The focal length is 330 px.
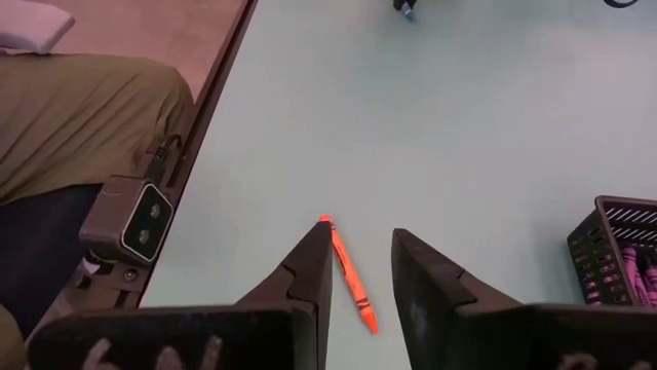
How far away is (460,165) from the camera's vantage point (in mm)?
300

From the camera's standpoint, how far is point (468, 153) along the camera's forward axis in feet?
1.010

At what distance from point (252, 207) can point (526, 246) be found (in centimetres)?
22.2

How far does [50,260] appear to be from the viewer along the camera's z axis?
387 mm

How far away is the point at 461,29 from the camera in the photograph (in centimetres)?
39.7

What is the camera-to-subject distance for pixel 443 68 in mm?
360

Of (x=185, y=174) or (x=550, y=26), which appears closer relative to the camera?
(x=185, y=174)

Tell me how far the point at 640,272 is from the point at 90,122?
0.633 metres

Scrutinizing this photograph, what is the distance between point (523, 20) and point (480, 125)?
0.203 meters

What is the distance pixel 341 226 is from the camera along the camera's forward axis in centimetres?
26.0

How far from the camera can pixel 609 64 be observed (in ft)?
1.288

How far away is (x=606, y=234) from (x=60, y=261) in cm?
54.3

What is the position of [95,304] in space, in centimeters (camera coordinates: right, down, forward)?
(-15.5, 7.7, 21.5)

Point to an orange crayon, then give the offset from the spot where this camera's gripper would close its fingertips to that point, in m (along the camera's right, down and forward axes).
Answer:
(349, 276), offset (0.001, 0.046, 0.127)

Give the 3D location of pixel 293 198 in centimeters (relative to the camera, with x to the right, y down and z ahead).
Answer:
(-3.2, 1.0, 26.8)

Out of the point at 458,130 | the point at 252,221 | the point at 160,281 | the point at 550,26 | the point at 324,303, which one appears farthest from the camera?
the point at 550,26

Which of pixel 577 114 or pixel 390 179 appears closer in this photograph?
pixel 390 179

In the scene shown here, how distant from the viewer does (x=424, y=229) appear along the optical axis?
0.874 ft
